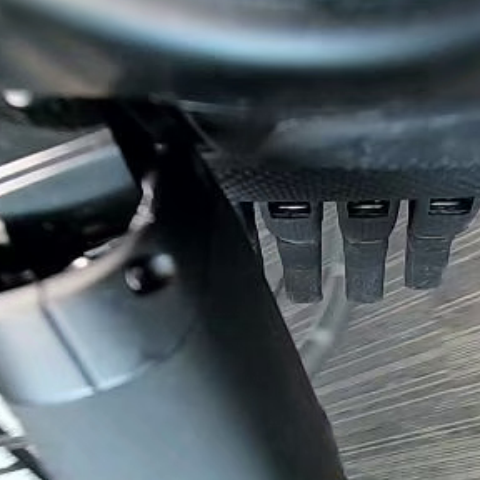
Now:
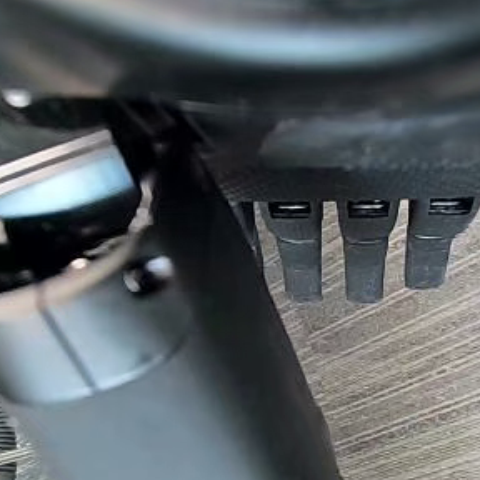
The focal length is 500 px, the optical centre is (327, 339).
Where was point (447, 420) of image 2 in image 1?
out of view
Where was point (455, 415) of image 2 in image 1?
out of view
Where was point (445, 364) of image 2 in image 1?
out of view
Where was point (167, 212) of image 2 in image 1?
on the gripper
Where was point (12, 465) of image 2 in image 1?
hidden
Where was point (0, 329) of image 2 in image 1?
on the gripper
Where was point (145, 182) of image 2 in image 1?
on the gripper
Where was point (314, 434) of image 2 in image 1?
on the gripper
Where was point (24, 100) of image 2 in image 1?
on the gripper
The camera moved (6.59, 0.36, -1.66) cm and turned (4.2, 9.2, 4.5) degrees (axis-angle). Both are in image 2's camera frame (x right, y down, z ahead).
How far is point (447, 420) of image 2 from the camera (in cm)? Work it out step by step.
Same point in image 1: out of view, so can't triangulate
Estimated depth ≈ 65.1 cm
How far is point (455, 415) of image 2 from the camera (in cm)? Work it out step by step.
Same point in image 1: out of view, so can't triangulate
Estimated depth ≈ 64.6 cm
